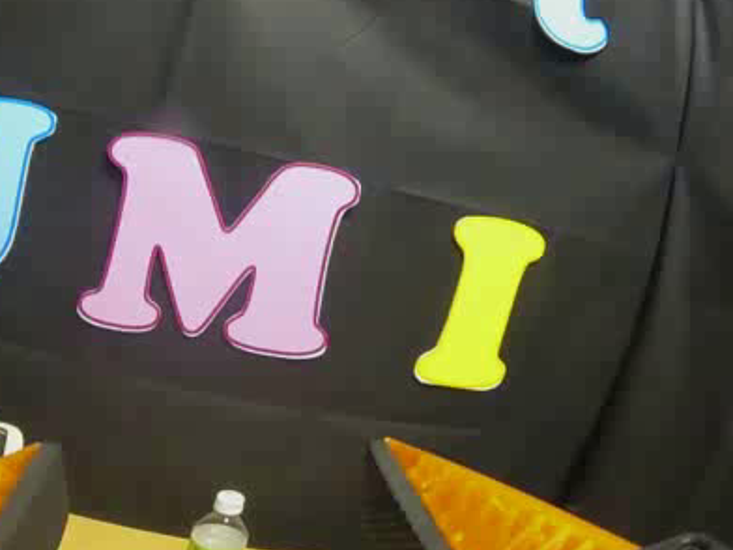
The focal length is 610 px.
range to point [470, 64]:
87 centimetres.
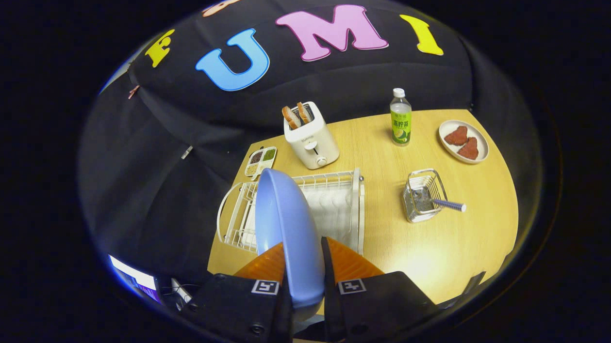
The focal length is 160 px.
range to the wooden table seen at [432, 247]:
23 centimetres.
